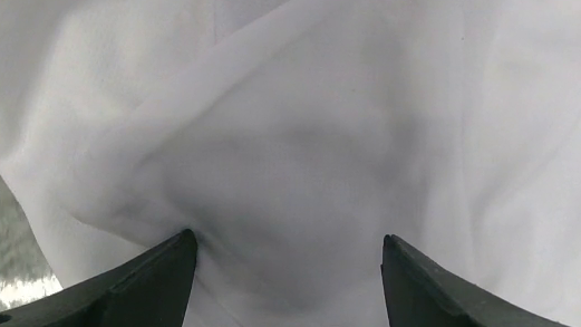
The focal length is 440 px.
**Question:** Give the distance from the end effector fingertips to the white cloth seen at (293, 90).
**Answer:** 0.052 m

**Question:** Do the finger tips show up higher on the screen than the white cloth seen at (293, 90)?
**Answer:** no

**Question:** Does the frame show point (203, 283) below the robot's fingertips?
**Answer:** yes

